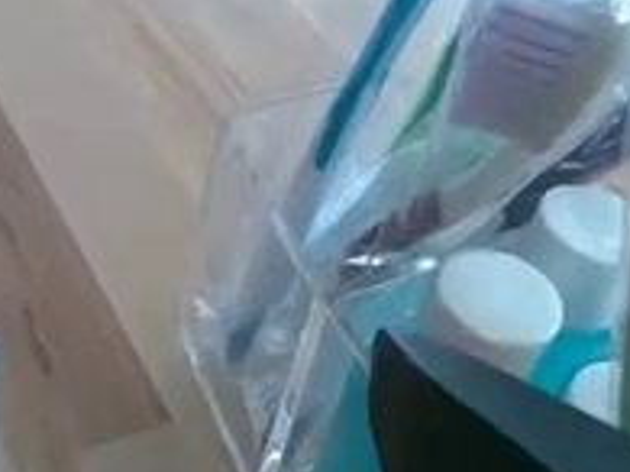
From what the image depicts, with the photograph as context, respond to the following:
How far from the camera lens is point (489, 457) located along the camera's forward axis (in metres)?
0.086

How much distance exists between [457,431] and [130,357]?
207mm

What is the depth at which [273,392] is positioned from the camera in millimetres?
291

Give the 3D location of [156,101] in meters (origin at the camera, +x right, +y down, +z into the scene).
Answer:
(-0.057, -0.048, 0.370)

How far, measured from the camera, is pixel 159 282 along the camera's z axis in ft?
1.012

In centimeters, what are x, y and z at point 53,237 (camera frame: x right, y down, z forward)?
(-8.0, 0.1, 31.2)

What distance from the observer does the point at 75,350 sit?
284 mm

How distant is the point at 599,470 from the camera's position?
0.260 ft

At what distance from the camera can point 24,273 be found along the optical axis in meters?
0.299

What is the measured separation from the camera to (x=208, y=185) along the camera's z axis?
13.49 inches

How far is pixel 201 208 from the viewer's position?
0.335 metres

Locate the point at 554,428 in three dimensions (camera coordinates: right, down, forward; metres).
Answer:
(0.018, 0.015, 0.086)

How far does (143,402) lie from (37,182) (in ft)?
0.295

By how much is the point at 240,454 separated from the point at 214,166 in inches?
4.25

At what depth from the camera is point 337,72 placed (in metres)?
0.406
